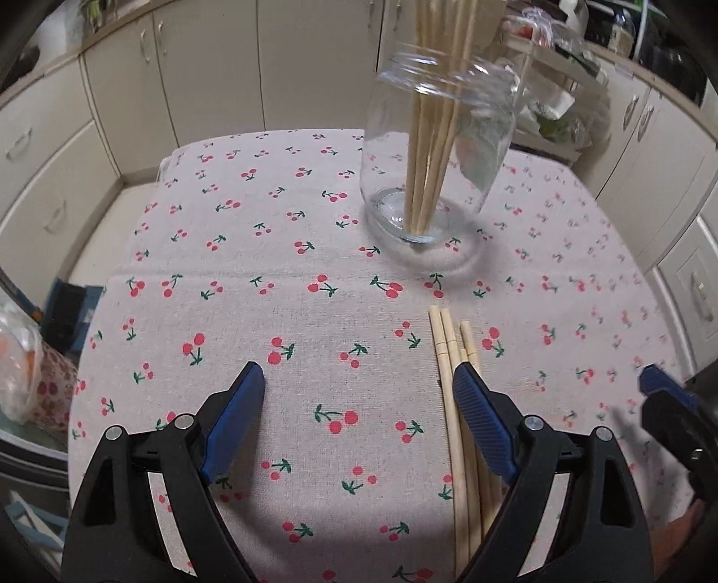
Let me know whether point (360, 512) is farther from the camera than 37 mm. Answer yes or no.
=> yes
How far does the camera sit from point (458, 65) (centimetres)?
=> roughly 8.7 cm
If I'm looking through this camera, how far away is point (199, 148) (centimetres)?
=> roughly 23.1 cm
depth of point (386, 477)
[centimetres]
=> roughly 9.8 cm
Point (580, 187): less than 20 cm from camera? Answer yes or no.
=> no
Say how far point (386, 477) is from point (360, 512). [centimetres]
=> roughly 2.0 cm
